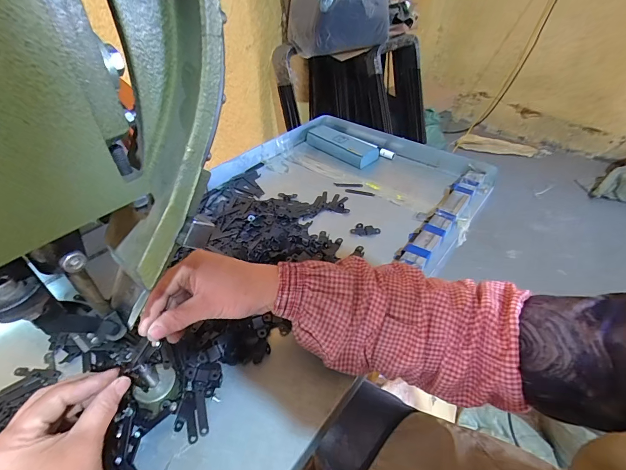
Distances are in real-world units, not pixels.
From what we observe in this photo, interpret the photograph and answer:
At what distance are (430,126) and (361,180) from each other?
59.14 inches

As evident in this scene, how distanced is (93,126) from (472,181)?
59.3 centimetres

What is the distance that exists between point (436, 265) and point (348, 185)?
232 mm

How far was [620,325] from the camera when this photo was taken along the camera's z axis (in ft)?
0.789

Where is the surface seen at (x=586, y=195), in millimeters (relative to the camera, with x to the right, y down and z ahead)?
(1652, -238, 2012)

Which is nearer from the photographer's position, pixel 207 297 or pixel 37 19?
pixel 37 19

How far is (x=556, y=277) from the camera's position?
1577mm

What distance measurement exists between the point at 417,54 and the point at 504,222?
3.287 ft

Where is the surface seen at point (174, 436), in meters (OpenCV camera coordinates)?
(-0.130, 0.189, 0.312)

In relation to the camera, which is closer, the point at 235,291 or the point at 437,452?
the point at 235,291

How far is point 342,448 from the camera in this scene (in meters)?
0.498

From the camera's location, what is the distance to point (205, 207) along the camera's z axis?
0.578m

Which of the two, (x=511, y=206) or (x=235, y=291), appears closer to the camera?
(x=235, y=291)

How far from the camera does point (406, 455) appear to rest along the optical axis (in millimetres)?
463

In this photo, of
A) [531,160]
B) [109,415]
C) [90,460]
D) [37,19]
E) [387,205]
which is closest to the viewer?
[37,19]

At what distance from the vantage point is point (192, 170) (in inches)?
8.50

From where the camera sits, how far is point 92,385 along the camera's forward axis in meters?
0.269

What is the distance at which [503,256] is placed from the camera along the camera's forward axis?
66.13 inches

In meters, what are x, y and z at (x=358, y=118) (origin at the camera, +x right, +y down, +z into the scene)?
(0.242, -0.622, 1.777)

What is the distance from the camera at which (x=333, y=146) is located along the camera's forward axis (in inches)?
27.71

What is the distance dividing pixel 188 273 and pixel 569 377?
327mm

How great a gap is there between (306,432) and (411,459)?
0.787 feet

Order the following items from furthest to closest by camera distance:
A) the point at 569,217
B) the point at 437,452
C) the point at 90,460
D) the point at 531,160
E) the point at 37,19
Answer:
1. the point at 531,160
2. the point at 569,217
3. the point at 437,452
4. the point at 90,460
5. the point at 37,19
